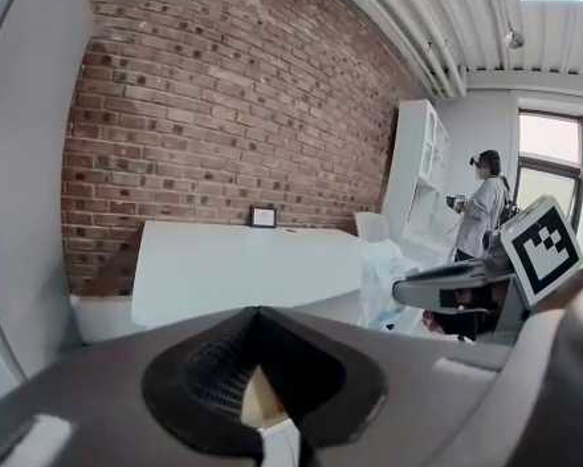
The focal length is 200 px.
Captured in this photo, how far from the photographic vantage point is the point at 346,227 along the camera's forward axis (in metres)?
1.585

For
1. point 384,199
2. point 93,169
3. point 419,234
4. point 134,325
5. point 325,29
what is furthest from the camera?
point 419,234

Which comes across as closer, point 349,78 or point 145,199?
point 145,199

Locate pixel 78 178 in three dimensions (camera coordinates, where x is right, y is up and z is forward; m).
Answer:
(-0.783, 0.187, 0.473)

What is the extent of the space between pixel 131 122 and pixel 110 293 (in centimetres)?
76.1

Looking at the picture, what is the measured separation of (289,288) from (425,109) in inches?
71.28

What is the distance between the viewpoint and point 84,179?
0.488 m

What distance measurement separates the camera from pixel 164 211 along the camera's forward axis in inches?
28.95

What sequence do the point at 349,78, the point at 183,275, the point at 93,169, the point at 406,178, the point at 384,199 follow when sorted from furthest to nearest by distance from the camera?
the point at 384,199, the point at 406,178, the point at 349,78, the point at 93,169, the point at 183,275

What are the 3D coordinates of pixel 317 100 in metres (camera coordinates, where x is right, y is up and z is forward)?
(0.175, 0.774, 1.030)

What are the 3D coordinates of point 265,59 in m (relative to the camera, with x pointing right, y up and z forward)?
(-0.097, 0.853, 0.763)

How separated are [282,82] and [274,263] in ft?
2.940

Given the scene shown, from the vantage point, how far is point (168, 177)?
2.295 ft

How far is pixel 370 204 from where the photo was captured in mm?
1712

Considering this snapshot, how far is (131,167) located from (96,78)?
385mm

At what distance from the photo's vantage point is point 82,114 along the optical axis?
40.4 centimetres

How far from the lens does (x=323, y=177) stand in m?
1.255

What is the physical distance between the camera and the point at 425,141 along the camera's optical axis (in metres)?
1.427

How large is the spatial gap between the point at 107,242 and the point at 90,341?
0.555 metres

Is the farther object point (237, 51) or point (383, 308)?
point (237, 51)

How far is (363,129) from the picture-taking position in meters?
1.372

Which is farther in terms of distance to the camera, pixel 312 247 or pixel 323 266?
pixel 312 247

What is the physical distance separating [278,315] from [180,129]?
2.774 ft
